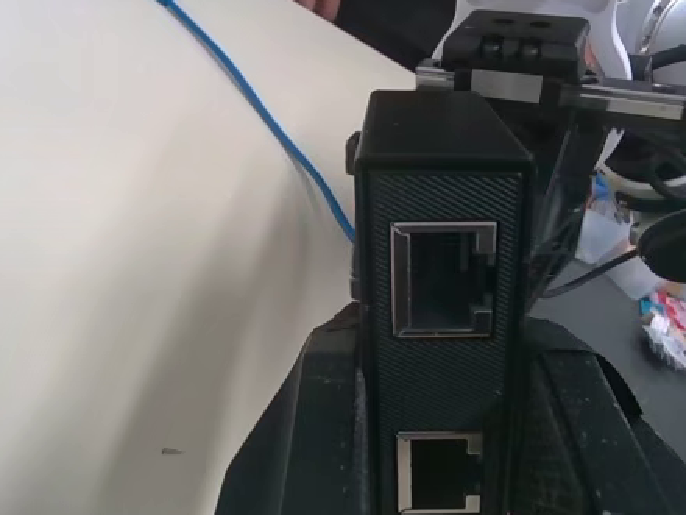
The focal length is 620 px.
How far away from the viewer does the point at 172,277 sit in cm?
25.5

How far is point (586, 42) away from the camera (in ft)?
0.50

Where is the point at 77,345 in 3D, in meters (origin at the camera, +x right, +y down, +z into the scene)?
(-0.088, 0.030, 0.209)

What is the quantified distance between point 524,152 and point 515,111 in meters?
0.08

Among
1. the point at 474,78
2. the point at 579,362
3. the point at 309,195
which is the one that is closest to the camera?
the point at 579,362

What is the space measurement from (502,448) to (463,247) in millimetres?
28

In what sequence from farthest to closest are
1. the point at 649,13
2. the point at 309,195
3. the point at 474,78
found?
1. the point at 309,195
2. the point at 649,13
3. the point at 474,78

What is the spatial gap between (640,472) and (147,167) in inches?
11.11

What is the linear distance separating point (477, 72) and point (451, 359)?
9.7cm

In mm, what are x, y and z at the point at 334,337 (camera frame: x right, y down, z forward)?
(-1, 11, 84)

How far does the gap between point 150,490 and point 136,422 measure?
0.02m

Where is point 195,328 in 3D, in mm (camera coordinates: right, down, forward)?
(-56, 28, 240)

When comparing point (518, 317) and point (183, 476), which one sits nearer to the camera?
point (518, 317)

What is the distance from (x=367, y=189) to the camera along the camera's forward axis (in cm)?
7.8

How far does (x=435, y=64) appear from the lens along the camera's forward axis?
0.16 meters

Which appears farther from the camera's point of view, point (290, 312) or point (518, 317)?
point (290, 312)

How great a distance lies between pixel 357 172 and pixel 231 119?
318mm

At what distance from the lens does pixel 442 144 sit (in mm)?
80

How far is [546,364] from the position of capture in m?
0.08

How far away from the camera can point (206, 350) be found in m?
0.23

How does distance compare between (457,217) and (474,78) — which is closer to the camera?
(457,217)

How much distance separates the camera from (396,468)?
3.24 inches

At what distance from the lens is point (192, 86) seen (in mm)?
389
